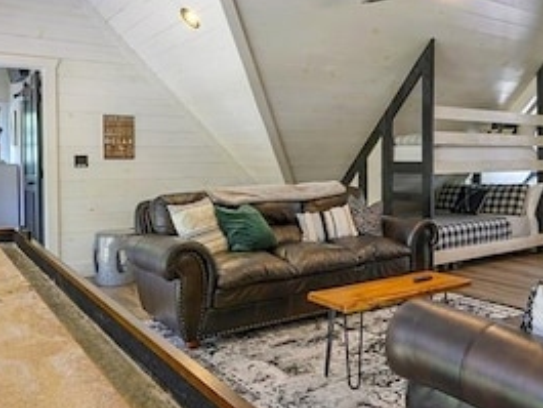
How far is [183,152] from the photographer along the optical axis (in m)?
5.40

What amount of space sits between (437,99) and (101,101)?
10.3 ft

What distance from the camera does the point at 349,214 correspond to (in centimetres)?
441

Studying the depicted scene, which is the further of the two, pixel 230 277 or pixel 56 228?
pixel 56 228

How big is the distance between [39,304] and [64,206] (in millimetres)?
3844

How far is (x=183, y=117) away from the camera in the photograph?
5.33 m

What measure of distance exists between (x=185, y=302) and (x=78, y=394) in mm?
2547

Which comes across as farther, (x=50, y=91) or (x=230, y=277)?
(x=50, y=91)

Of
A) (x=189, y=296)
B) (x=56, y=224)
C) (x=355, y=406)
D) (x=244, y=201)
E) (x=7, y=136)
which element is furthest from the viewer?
(x=7, y=136)

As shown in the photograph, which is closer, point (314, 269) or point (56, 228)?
point (314, 269)

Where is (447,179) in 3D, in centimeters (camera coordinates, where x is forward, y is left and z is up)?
(654, -215, 31)

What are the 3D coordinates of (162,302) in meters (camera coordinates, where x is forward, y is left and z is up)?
(3.56, 0.64, -0.58)

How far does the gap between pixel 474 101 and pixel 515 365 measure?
15.8ft

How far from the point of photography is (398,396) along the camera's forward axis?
2.58 metres

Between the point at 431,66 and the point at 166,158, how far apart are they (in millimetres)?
2570

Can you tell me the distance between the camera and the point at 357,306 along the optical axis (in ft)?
8.73

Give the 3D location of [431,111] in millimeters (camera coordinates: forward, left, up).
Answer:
(4809, -1446, 834)

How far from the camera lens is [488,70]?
5.32 metres

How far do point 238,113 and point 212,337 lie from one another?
203 centimetres

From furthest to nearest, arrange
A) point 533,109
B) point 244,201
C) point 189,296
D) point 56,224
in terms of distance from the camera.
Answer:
point 533,109, point 56,224, point 244,201, point 189,296

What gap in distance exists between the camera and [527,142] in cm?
561

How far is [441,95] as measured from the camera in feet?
17.7

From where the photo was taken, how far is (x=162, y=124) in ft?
17.2
